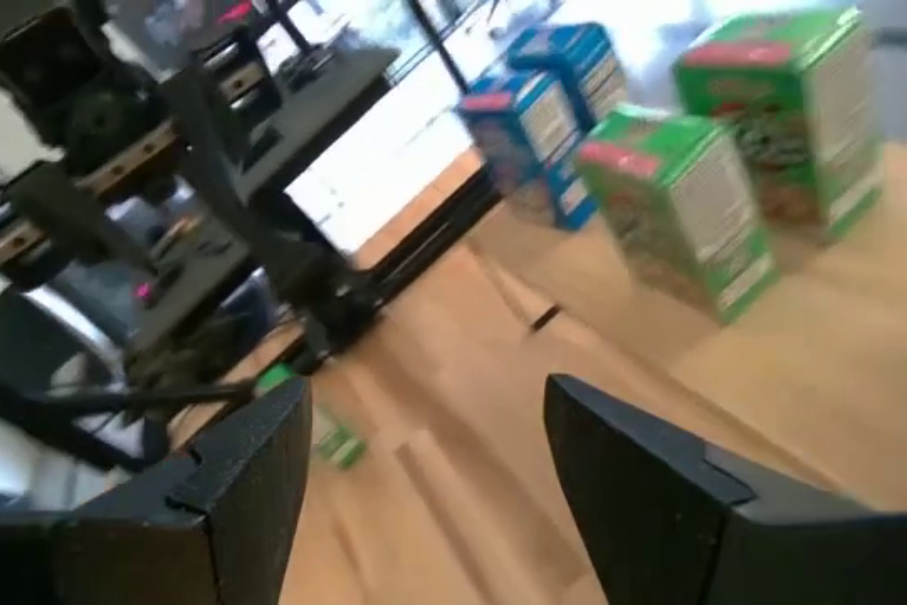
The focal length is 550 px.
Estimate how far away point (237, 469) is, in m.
0.068
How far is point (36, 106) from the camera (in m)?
0.265
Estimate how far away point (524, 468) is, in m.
0.505
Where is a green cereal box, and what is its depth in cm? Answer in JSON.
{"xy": [662, 170], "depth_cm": 25.2}
